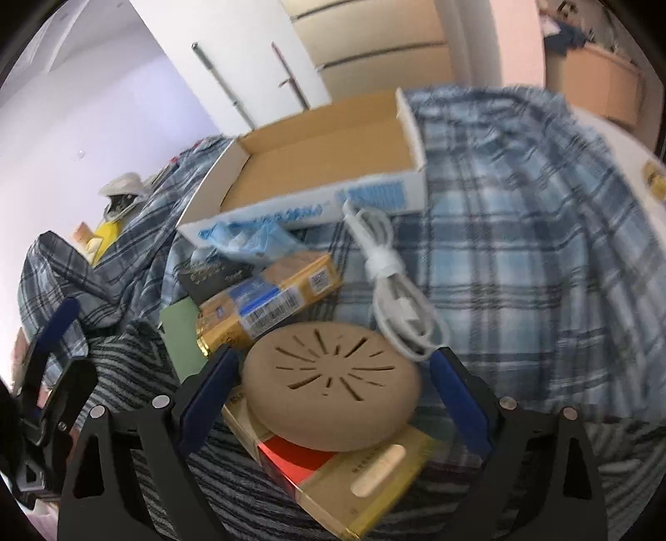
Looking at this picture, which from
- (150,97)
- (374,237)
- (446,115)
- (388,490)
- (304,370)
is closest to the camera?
(388,490)

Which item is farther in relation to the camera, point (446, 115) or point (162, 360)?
point (446, 115)

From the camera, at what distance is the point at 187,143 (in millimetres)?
2516

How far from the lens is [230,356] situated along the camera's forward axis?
0.101 metres

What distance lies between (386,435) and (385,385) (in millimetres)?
20

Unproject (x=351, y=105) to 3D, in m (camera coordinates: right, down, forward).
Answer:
(0.025, -0.221, 0.273)

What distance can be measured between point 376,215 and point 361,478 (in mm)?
166

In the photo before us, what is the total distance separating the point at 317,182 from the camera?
0.247 meters

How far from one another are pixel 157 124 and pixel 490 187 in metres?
3.358

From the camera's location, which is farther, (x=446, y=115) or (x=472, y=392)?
(x=446, y=115)

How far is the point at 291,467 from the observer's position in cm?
7.4

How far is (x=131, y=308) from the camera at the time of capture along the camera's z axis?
0.792ft

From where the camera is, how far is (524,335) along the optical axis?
11.3cm

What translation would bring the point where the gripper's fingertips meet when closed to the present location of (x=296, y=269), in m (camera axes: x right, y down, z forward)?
(-0.021, -0.042, 0.018)

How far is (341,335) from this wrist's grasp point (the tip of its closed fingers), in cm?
1.4

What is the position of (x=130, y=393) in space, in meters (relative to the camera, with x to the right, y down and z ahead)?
(-0.166, 0.095, 0.146)

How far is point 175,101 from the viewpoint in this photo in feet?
7.189

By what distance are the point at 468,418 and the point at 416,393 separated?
2.6 centimetres

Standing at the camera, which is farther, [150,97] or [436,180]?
[150,97]

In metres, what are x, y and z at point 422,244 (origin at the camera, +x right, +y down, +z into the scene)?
(0.063, -0.023, 0.170)

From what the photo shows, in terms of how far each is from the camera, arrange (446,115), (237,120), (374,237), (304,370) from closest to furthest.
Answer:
1. (304,370)
2. (374,237)
3. (446,115)
4. (237,120)

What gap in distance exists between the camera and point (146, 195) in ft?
1.240

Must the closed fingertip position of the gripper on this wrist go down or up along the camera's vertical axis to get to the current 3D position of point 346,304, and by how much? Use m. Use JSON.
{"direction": "up", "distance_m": 0.019}

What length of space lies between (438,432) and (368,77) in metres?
1.086

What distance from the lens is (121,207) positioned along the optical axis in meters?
0.386

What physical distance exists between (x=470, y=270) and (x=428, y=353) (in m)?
0.067

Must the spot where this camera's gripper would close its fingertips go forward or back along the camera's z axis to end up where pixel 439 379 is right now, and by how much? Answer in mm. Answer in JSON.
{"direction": "back", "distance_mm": 34}
